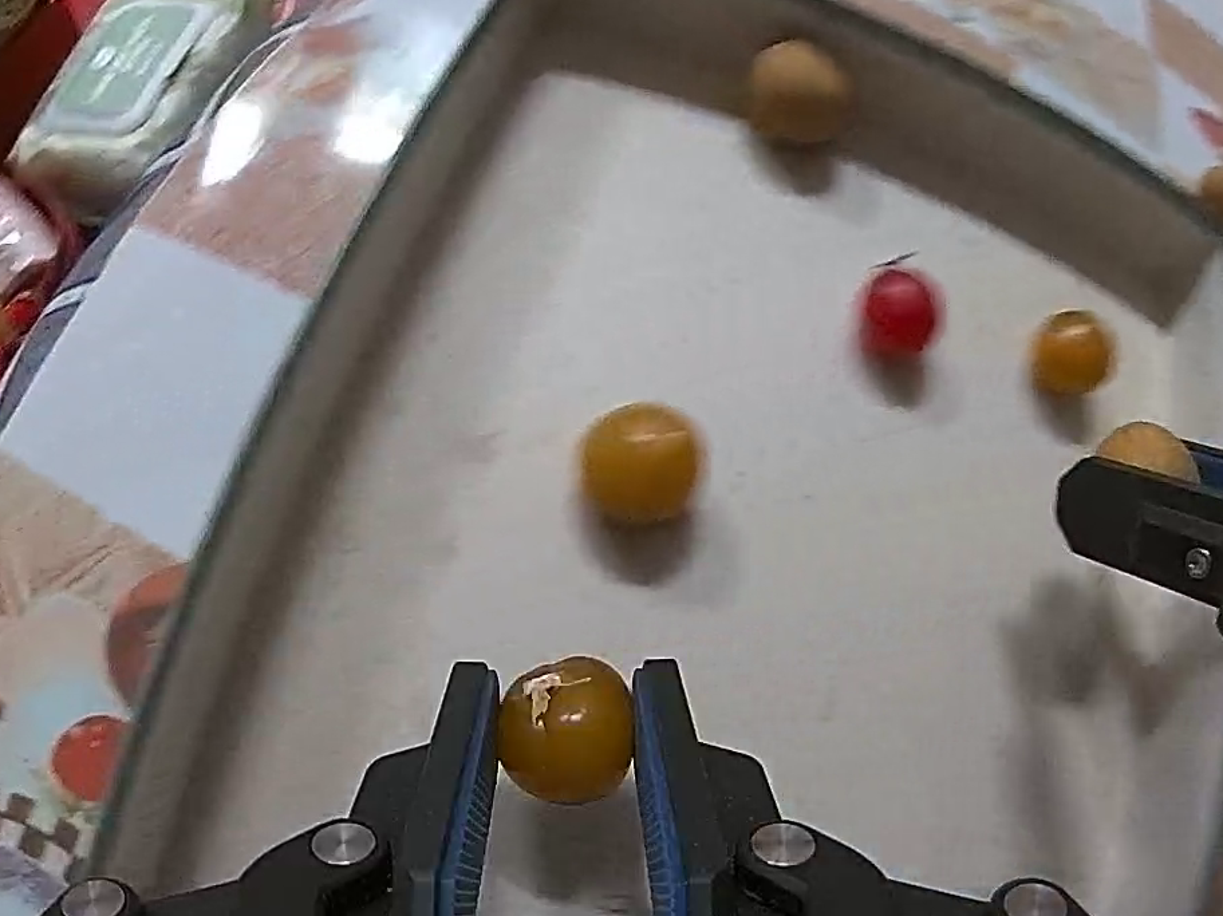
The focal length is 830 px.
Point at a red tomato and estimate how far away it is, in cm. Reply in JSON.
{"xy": [899, 310], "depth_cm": 16.5}
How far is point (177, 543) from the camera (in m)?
0.154
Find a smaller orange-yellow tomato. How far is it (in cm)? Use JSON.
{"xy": [1073, 350], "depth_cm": 16.9}
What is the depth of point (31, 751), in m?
0.137
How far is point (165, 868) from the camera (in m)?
0.130
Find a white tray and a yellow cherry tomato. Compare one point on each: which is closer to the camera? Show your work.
White tray: at (512, 10), depth: about 17.1 cm
Yellow cherry tomato: at (565, 734), depth: about 11.2 cm
Comparison: 11.2 < 17.1
Closer: yellow cherry tomato
